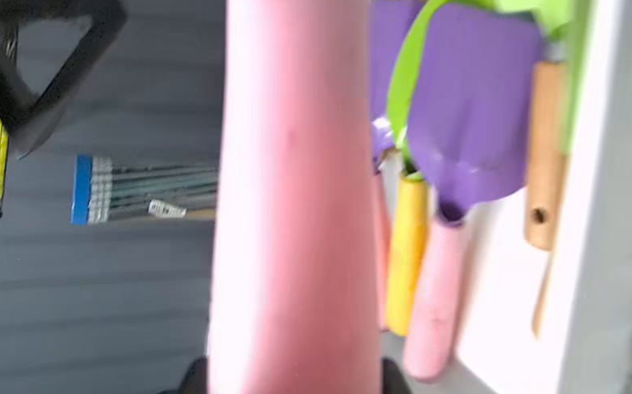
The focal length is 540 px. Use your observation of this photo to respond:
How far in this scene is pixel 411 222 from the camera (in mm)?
310

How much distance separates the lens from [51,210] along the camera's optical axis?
703mm

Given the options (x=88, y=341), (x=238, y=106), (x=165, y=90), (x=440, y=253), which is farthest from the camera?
(x=88, y=341)

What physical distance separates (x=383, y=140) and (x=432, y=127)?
0.195 feet

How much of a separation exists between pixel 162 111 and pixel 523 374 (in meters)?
0.568

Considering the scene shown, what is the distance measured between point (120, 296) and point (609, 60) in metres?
0.734

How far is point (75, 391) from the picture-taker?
797 millimetres

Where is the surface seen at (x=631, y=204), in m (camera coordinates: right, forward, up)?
(0.109, 0.195, 0.000)

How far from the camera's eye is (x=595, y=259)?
0.185 meters

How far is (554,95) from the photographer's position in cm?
22.8

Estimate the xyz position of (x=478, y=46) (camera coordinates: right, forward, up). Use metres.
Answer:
(0.077, 0.252, 0.068)

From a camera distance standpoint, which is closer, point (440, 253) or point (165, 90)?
point (440, 253)

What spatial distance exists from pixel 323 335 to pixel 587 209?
134 millimetres

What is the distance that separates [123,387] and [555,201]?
738mm

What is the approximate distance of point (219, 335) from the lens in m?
0.071

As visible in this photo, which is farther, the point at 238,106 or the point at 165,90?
the point at 165,90

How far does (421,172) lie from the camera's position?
0.934 ft

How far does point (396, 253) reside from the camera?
328mm

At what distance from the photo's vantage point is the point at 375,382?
0.075 metres

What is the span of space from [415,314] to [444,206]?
0.065 metres

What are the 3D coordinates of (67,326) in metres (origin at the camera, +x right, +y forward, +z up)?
(-0.335, 0.762, -0.155)

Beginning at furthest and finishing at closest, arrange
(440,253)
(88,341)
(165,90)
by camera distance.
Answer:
(88,341), (165,90), (440,253)
